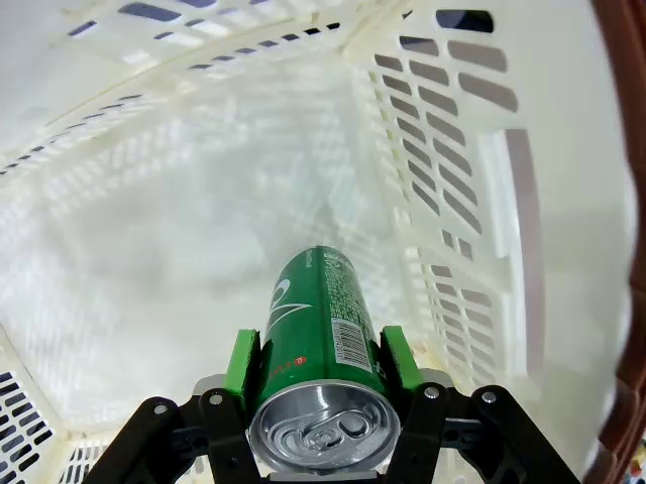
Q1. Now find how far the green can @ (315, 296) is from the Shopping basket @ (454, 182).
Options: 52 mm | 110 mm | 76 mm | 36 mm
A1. 76 mm

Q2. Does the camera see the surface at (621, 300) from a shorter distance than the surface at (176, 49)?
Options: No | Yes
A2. Yes

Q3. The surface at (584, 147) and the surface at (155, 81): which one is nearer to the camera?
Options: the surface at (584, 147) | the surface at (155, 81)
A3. the surface at (584, 147)

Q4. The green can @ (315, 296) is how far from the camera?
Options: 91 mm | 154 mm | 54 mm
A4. 154 mm

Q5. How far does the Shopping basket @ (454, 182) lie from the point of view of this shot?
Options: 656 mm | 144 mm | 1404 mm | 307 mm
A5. 144 mm

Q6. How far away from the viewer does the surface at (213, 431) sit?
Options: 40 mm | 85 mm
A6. 85 mm

